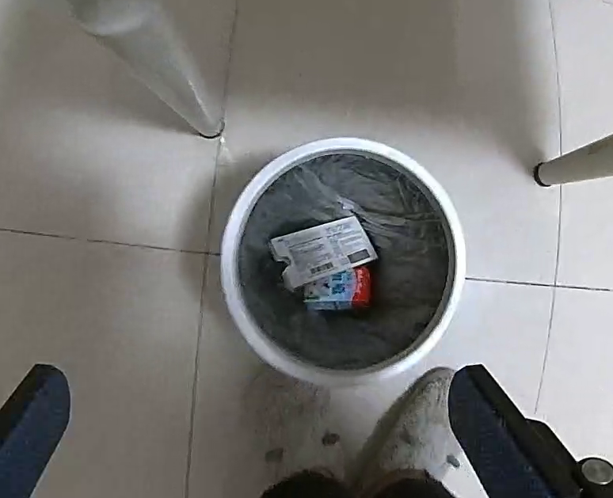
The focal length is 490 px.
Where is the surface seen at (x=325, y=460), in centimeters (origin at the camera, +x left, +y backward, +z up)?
(-3.6, -70.6, -32.7)

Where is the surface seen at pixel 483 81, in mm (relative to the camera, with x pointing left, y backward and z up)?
(-302, -745, 276)

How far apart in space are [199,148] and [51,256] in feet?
0.948

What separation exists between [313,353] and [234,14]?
0.543m

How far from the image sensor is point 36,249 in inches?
26.74

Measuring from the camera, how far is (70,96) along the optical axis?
2.250 feet

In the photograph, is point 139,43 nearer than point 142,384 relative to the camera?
Yes

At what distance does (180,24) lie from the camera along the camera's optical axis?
0.707 meters

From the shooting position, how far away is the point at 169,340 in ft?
2.286

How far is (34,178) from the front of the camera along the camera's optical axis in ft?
2.230

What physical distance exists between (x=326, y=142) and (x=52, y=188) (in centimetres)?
46.6

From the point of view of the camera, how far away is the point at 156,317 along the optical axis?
27.38 inches

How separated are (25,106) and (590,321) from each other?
3.403 feet

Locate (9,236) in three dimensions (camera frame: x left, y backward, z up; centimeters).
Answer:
(47.2, -67.5, 1.7)

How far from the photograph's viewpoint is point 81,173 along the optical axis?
2.253 ft

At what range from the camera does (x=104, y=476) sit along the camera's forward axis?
2.246 feet

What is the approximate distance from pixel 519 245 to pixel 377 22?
430 millimetres

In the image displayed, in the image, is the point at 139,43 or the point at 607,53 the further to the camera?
the point at 607,53

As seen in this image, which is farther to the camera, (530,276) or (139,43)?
(530,276)

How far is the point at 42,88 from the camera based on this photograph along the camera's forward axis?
26.85 inches

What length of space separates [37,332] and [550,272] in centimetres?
84.3
